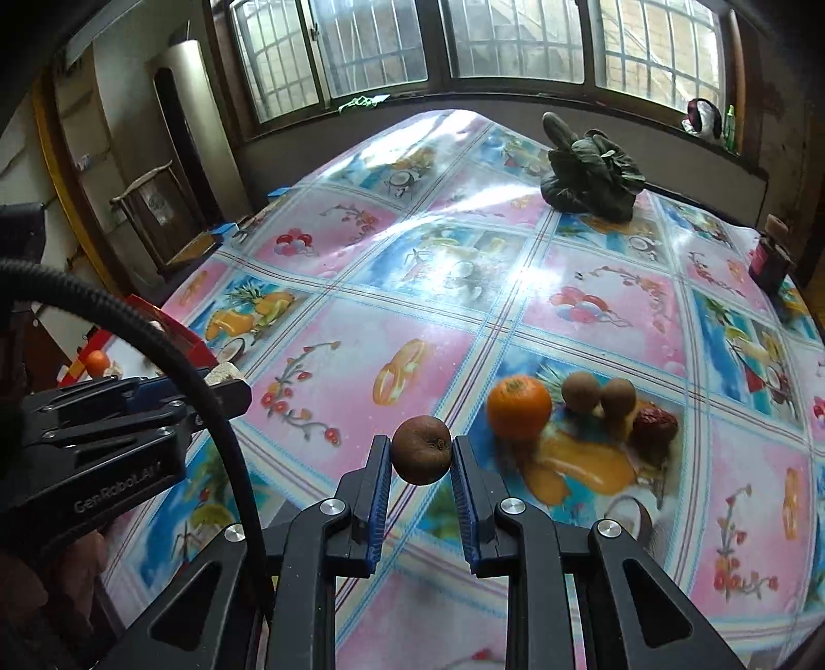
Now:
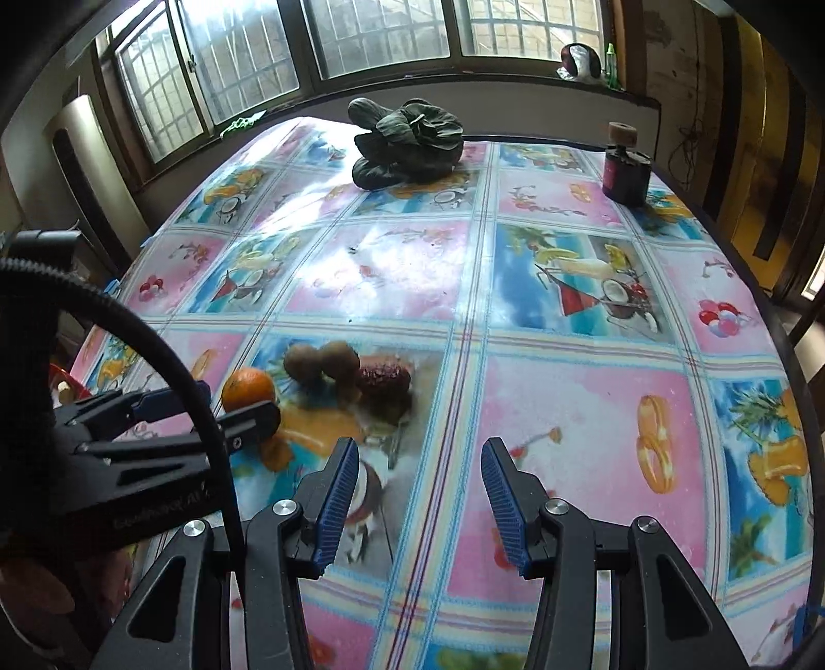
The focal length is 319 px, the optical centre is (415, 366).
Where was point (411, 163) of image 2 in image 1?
[606, 198]
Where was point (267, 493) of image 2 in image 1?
hidden
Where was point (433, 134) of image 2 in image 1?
[619, 173]
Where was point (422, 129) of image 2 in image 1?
[613, 165]
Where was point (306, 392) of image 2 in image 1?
[574, 421]
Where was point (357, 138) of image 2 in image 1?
[551, 154]
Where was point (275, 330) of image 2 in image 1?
[516, 340]
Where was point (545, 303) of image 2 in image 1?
[738, 379]
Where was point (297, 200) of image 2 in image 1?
[479, 197]
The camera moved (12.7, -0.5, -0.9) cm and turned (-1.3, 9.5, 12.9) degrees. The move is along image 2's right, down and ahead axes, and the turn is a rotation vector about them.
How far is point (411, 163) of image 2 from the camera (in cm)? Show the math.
Match in image 1: (606, 198)
Lens distortion: too large to triangulate
Estimated depth: about 31.8 cm
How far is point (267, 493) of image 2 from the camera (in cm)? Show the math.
Match in image 1: hidden, so can't triangulate
Estimated depth: about 14.3 cm
